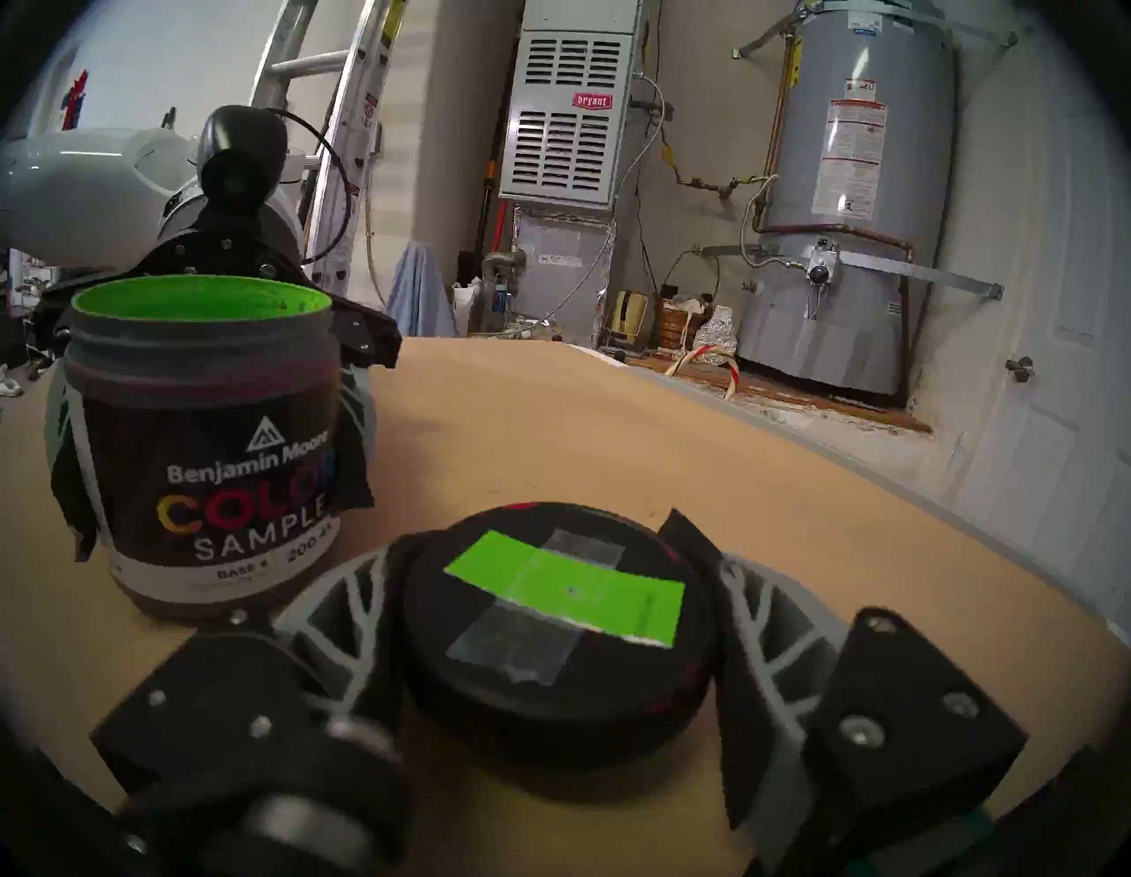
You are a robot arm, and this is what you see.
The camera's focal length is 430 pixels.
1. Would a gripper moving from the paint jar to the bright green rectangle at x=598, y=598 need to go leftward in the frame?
no
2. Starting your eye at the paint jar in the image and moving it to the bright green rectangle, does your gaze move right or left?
right
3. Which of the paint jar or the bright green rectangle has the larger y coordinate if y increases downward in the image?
the bright green rectangle
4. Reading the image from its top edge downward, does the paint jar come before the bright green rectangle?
yes
